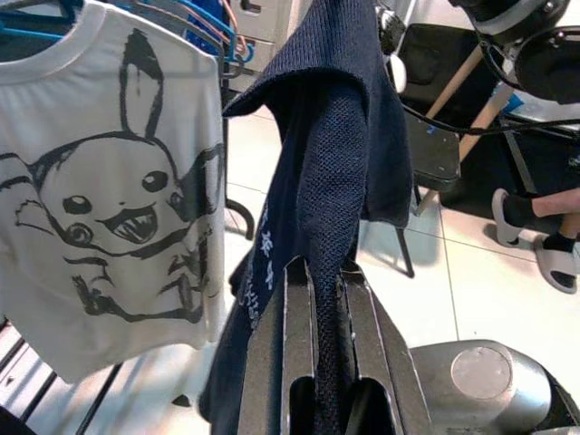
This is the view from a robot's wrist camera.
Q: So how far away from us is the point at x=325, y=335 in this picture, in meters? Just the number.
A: 0.08
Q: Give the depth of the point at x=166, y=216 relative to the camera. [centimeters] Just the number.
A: 51
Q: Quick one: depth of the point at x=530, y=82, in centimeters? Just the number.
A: 29
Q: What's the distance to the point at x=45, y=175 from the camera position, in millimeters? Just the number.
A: 430
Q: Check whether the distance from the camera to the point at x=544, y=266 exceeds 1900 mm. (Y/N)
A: N
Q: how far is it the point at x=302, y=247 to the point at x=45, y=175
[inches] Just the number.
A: 17
